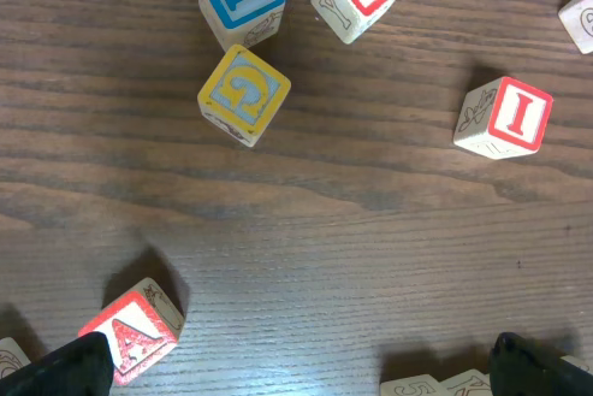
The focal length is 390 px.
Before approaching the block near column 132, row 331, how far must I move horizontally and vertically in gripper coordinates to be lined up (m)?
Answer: Left by 0.068 metres, then down by 0.041 metres.
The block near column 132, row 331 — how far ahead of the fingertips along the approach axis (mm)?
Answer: 53 millimetres.
